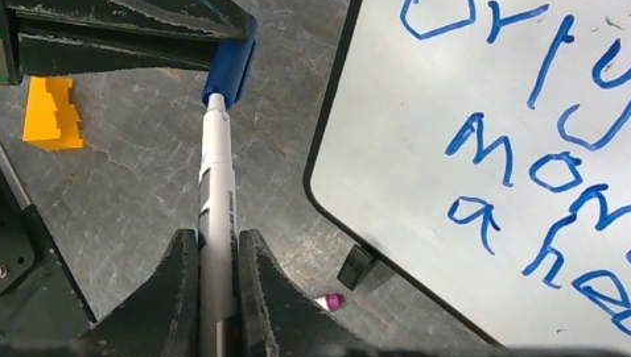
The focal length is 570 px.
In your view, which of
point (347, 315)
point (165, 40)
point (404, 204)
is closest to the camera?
point (165, 40)

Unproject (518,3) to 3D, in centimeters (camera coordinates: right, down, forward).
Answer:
(7.6, -6.7, 23.0)

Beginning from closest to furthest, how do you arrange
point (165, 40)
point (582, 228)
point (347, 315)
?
point (165, 40)
point (582, 228)
point (347, 315)

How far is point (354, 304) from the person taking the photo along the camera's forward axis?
0.370 m

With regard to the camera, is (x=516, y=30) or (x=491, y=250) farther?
(x=491, y=250)

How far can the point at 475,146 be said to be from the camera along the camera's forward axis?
0.895 feet

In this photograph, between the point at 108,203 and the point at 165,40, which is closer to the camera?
the point at 165,40

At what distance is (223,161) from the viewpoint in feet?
0.503

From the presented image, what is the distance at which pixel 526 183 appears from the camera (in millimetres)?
266

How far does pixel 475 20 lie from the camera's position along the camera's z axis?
0.798 ft

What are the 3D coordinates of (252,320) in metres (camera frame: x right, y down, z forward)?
(-0.010, 0.022, 0.089)

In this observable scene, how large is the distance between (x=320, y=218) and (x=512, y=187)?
5.74 inches

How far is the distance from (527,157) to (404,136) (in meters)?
0.060

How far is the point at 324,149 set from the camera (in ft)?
1.106

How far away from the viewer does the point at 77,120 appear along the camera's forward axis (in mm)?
457

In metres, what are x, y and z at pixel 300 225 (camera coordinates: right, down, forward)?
(-0.011, 0.032, 0.390)

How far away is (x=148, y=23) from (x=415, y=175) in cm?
16.8

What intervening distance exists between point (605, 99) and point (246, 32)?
13.5 cm

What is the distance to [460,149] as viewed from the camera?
0.915 ft

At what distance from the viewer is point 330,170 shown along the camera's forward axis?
342 mm

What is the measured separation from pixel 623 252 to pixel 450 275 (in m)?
0.089

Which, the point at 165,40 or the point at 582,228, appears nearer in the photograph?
the point at 165,40

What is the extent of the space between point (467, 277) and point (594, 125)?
0.363 ft
